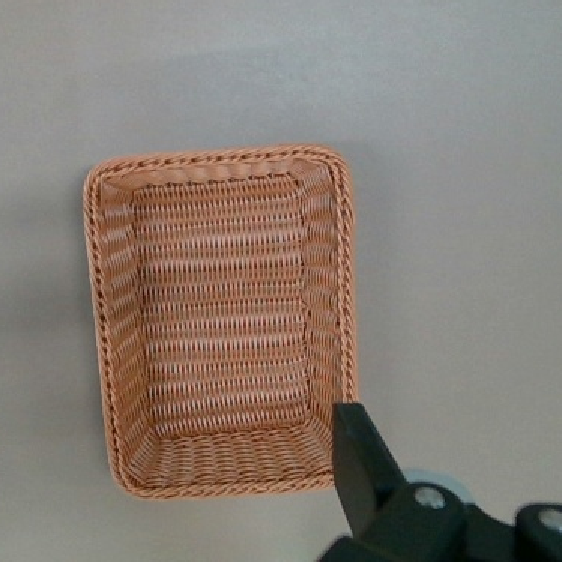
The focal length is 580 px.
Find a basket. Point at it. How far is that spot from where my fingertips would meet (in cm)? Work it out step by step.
Where the fingertips would meet: at (161, 415), depth ~ 16.4 cm
Basket: at (221, 250), depth ~ 59.4 cm
Ahead = object depth - fingertip depth = 59.4 - 16.4 = 43.0 cm
Right of the fingertips ~ 3.3 cm
Down from the fingertips ~ -1.2 cm
Straight-line distance = sqrt(ahead**2 + right**2 + down**2) = sqrt(43.0**2 + 3.3**2 + (-1.2)**2) = 43.1 cm
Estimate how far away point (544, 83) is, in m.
0.566
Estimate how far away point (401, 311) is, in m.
0.603
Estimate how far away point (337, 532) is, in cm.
64.3
